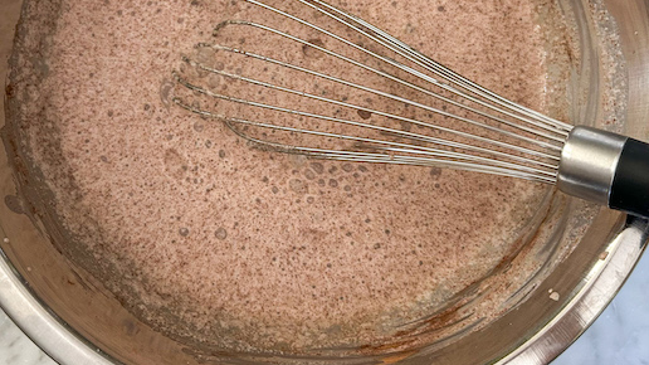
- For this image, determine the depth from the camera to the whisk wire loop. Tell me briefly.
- The depth is 35.2 centimeters.
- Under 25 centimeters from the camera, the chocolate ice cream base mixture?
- No
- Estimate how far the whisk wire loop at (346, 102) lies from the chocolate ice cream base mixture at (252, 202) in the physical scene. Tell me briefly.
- Looks like 4.5 centimeters.
